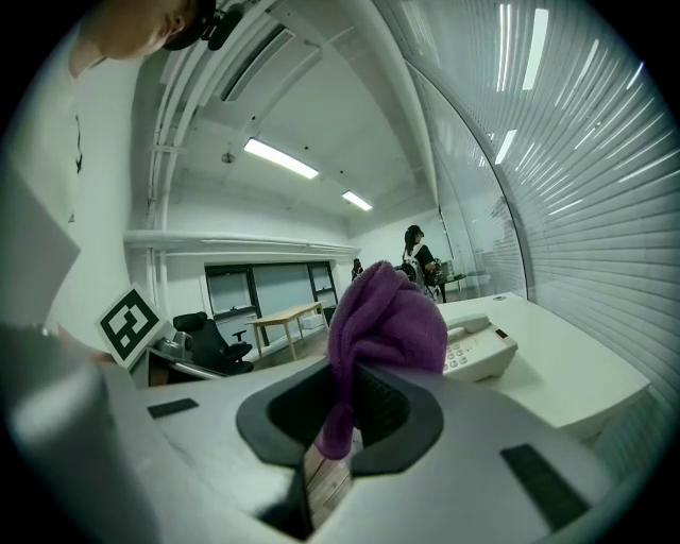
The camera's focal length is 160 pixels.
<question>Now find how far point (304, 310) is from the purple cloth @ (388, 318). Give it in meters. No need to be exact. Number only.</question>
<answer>2.5</answer>
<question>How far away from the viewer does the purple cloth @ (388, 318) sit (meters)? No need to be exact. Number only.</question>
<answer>0.1</answer>
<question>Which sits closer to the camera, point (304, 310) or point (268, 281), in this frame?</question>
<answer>point (304, 310)</answer>
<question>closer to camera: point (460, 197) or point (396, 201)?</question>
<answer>point (460, 197)</answer>
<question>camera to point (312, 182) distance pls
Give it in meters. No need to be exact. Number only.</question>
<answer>3.3</answer>
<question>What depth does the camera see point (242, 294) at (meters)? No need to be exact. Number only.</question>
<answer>2.8</answer>
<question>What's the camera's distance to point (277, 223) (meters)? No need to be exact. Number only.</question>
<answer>3.3</answer>
